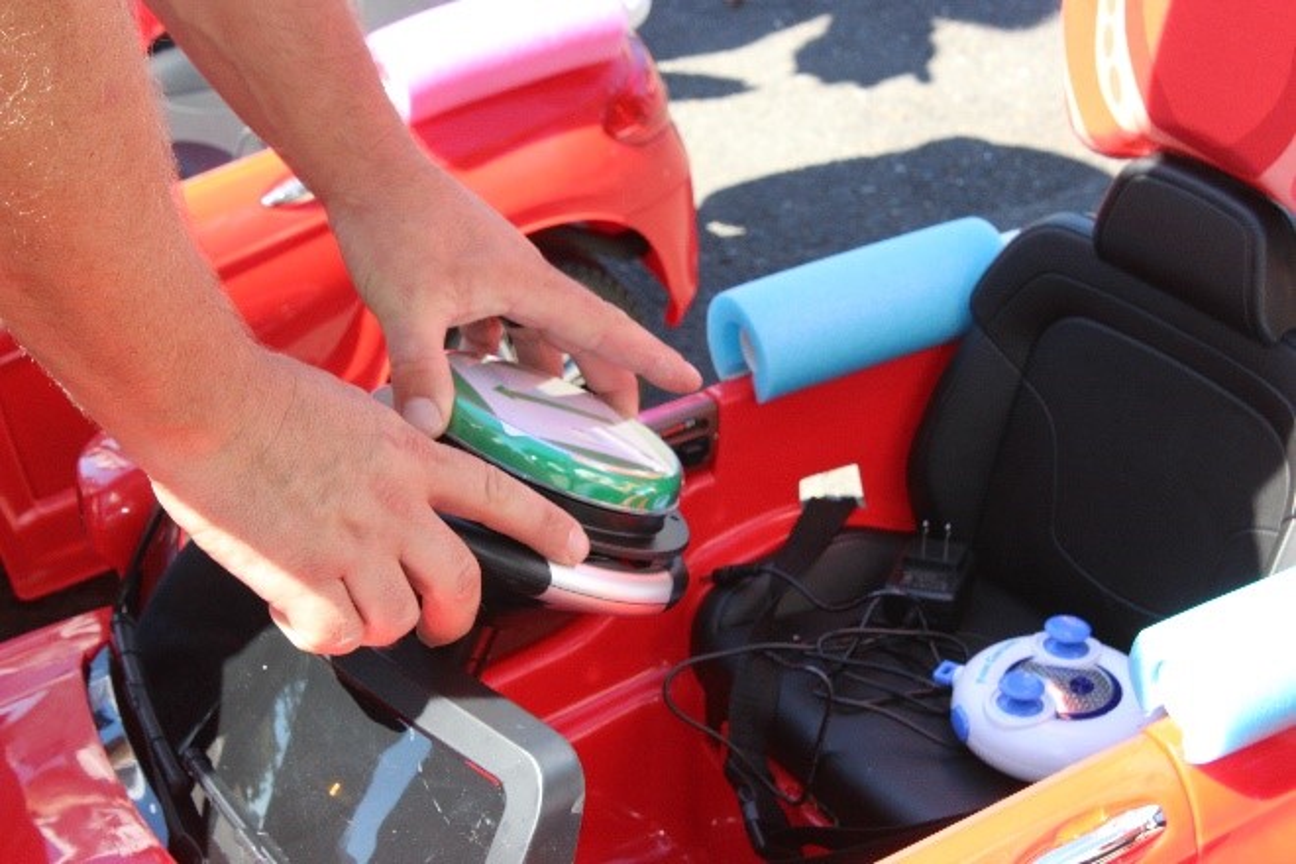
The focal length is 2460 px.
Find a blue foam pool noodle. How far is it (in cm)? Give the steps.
Position in the image: (849, 307)
Edges: (711, 358), (1002, 244)
Span in the image = sqrt((1002 - 711)^2 + (358 - 244)^2) = 313 px
True span ≈ 19.1 cm
Distance = focal length * true span / span in the image = 2460 * 19.1 / 313 = 150.1 cm
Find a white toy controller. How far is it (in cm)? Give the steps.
Position in the image: (1043, 700)
Edges: (951, 711), (1132, 688)
Span in the image = sqrt((1132 - 951)^2 + (711 - 688)^2) = 182 px
True span ≈ 10.1 cm
Distance = focal length * true span / span in the image = 2460 * 10.1 / 182 = 136.5 cm
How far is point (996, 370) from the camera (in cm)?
149.3
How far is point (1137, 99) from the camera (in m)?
1.35
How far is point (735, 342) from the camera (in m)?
1.53
